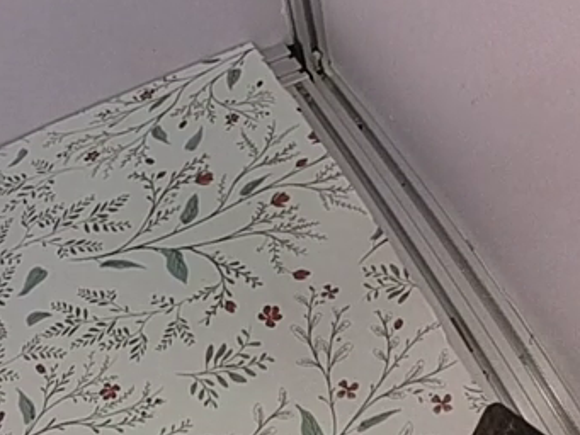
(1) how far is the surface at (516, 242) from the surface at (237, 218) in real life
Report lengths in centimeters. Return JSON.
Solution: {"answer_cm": 21.8}
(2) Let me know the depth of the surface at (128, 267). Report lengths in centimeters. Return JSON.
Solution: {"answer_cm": 45.6}
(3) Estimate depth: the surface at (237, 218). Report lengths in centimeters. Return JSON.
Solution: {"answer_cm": 47.0}
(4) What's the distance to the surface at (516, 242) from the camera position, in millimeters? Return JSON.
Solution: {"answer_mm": 378}
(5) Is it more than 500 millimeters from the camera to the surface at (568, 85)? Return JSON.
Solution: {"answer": false}
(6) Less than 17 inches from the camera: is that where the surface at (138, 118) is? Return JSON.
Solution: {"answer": false}
